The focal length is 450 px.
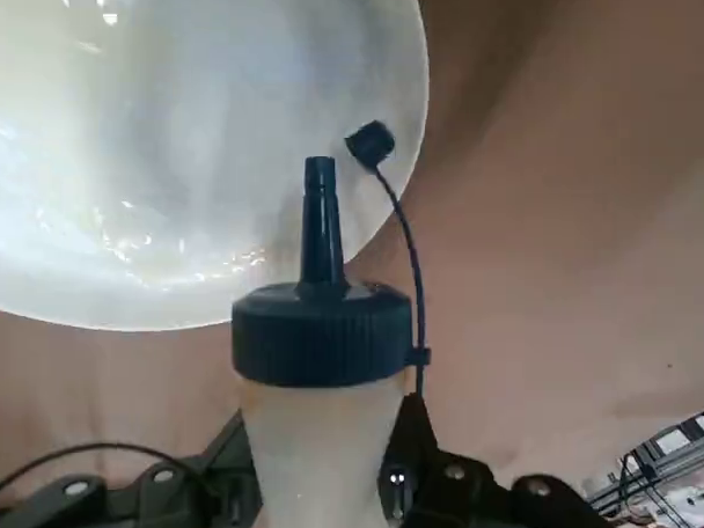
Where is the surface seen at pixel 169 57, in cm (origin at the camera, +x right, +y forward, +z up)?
(-5.7, 14.2, 6.5)

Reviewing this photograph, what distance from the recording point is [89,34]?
13.3cm

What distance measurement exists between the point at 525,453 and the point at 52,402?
1.827ft

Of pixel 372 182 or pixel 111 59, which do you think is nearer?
pixel 111 59

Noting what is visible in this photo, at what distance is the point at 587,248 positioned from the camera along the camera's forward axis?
274mm

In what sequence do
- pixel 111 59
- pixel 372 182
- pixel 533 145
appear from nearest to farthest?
pixel 111 59 < pixel 372 182 < pixel 533 145

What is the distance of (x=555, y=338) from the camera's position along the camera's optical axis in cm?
35.5

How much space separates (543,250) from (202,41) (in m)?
0.211

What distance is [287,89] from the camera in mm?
157

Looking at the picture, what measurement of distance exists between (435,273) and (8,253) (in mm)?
197

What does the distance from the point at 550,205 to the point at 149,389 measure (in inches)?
9.99

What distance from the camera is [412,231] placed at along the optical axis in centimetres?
22.4

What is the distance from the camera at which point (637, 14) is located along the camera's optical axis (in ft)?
0.550

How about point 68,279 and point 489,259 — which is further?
point 489,259

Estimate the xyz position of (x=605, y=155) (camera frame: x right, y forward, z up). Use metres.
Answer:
(0.125, 0.218, 0.054)

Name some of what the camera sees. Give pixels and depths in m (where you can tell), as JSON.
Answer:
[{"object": "plate", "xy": [197, 141], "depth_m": 0.165}, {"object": "bottle", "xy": [325, 454]}]

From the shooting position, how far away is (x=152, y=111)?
154 millimetres

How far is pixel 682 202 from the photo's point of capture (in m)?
0.263
